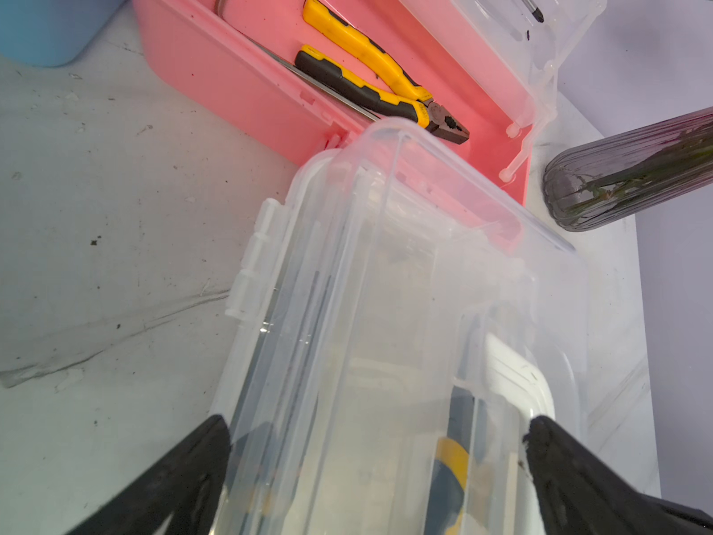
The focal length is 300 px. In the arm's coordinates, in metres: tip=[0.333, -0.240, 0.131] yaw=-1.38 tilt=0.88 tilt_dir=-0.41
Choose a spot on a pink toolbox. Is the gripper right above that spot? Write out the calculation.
Pink toolbox: at (200, 52)
Going straight down, the gripper lands at: (280, 385)
Error right in the picture ≈ -0.065 m
Error up in the picture ≈ 0.151 m
Picture right, in the arm's axes = (cos(yaw), sin(yaw)) = (cos(-1.38), sin(-1.38)) = (0.190, -0.982)
Picture up, in the arm's axes = (-sin(yaw), cos(yaw)) = (0.982, 0.190)
Move = error right × picture right + error up × picture up = -0.065 × (0.190, -0.982) + 0.151 × (0.982, 0.190) = (0.136, 0.093) m
New position = tip + move = (0.333, -0.240) + (0.136, 0.093) = (0.469, -0.147) m
Distance to move = √(0.136² + 0.093²) = 0.165 m
Lined up (within 0.02 m)? 0.165 ≥ 0.02, so no
